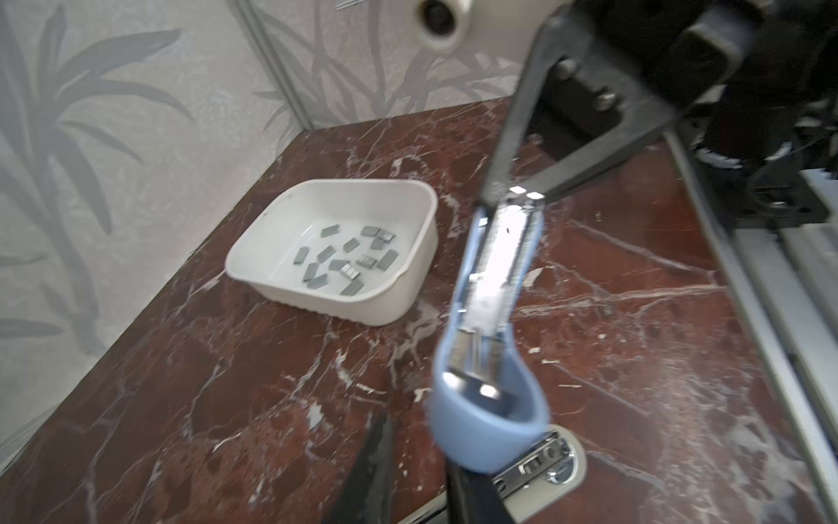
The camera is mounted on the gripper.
**Question:** Splitting the picture with one vertical line so the blue stapler seen at (499,272) and the staples seen at (351,245) land on different sides, which side gets the blue stapler seen at (499,272): left or right?
**Answer:** right

**Question:** If the picture were mirrored horizontally, on which side of the staples seen at (351,245) would the blue stapler seen at (499,272) show up, left or right?
**Answer:** left

